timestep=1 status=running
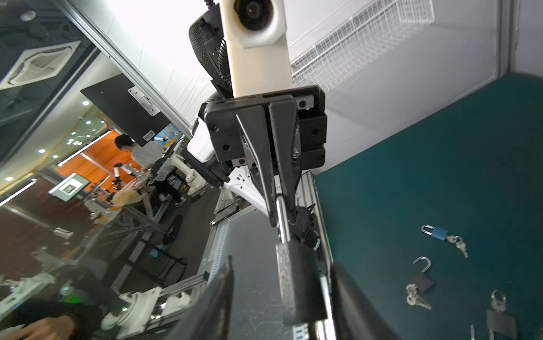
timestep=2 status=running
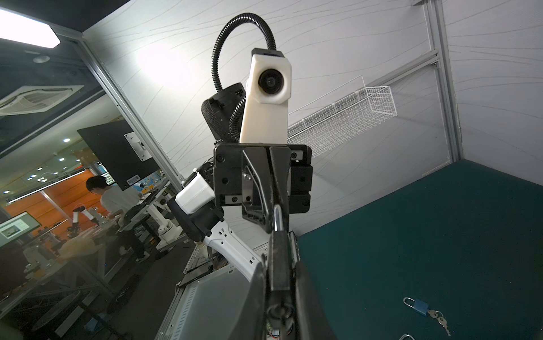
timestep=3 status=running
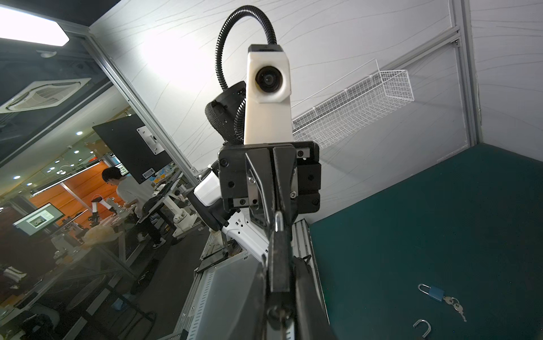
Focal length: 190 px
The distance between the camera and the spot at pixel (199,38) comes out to 59.9 centimeters.
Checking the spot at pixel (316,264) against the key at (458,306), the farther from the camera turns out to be the spot at pixel (316,264).
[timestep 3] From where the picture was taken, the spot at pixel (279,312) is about 7.1 centimeters away.
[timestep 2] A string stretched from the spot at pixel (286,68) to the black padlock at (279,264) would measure 13.5 centimeters.
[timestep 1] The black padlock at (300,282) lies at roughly 7.9 centimeters from the camera.
